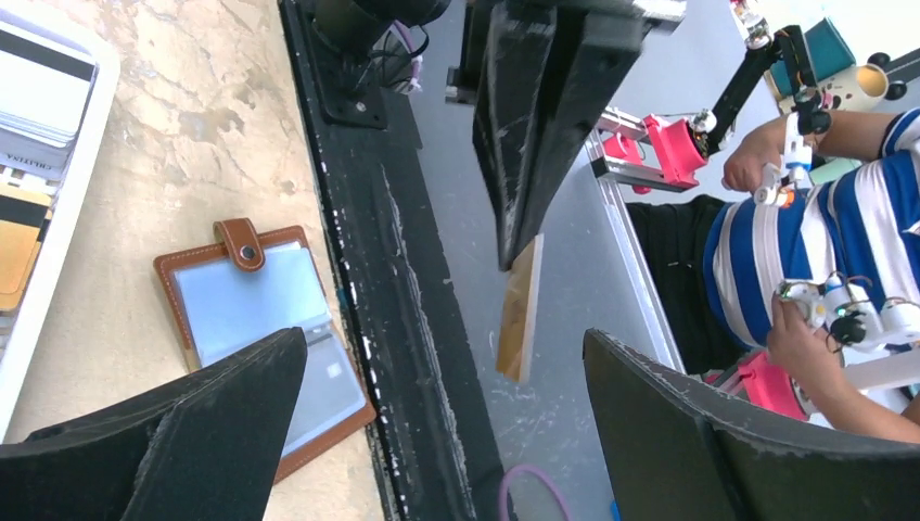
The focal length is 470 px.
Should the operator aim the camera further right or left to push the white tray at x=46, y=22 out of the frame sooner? Right
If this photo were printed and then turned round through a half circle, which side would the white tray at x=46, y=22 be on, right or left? Right
